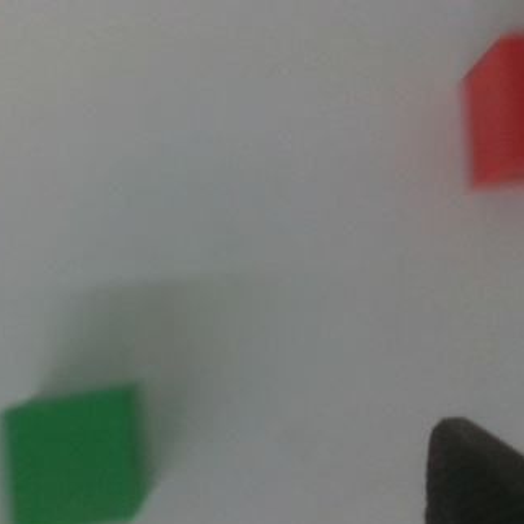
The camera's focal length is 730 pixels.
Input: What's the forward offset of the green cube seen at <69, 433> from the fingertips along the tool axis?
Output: 14.6 centimeters.
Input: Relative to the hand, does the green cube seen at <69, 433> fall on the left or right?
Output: Left.
